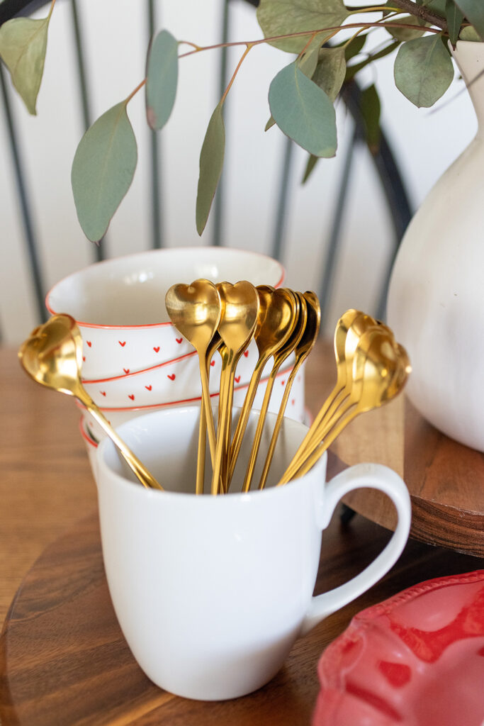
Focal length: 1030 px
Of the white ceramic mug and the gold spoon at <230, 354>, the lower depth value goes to the white ceramic mug.
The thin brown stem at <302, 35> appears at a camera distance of 16.1 inches.
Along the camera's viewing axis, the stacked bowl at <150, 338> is 17.4 inches out.
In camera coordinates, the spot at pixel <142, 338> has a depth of 17.4 inches.
